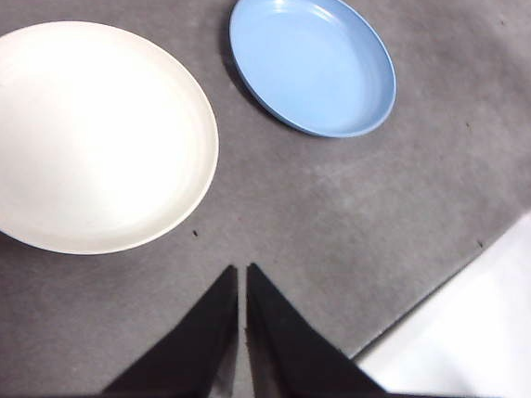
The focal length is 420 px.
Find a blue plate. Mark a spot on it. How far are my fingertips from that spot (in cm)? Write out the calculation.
Where the fingertips would meet: at (246, 277), depth ≈ 12.3 cm
Blue plate: at (312, 57), depth ≈ 48.3 cm
Forward = object depth - fingertip depth = 48.3 - 12.3 = 36.0 cm
Right of the fingertips ≈ 7.9 cm
Down from the fingertips ≈ -16.6 cm
Straight-line distance = √(forward² + right² + down²) = √(36.0² + 7.9² + (-16.6)²) = 40.4 cm
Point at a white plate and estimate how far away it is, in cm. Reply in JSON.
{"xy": [79, 136], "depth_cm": 34.2}
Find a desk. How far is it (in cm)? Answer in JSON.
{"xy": [310, 222], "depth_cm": 39.9}
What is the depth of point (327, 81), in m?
0.48
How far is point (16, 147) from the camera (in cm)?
31.8
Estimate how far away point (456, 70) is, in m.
0.58
